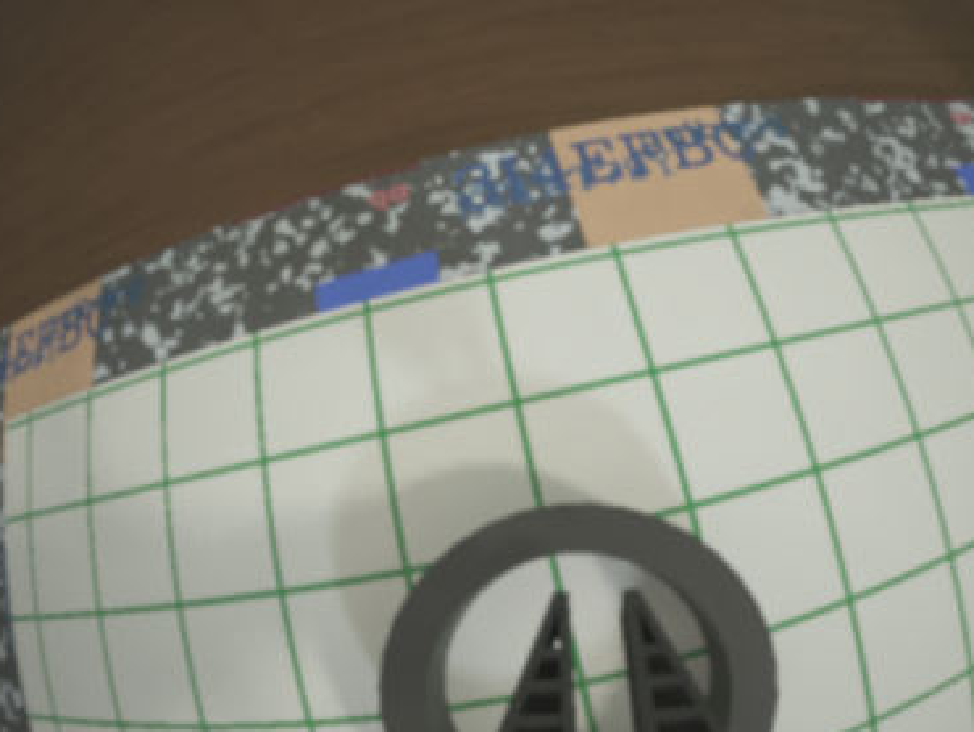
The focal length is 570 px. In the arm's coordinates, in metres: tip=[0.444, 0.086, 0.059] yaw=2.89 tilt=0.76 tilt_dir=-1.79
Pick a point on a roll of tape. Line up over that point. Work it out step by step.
Roll of tape: at (525, 538)
Where the gripper would land if lowered vertically: (587, 593)
Error right in the image ≈ -0.015 m
Error up in the image ≈ 0.016 m
Image right, in the arm's axes = (cos(yaw), sin(yaw)) = (cos(2.89), sin(2.89)) = (-0.969, 0.249)
Image up, in the arm's axes = (-sin(yaw), cos(yaw)) = (-0.249, -0.969)
Move = error right × image right + error up × image up = -0.015 × (-0.969, 0.249) + 0.016 × (-0.249, -0.969) = (0.011, -0.019) m
Target = tip + move = (0.444, 0.086) + (0.011, -0.019) = (0.455, 0.067) m
Distance to move = √(0.011² + (-0.019)²) = 0.022 m
Lined up already (within 0.02 m)? 0.022 ≥ 0.02, so no
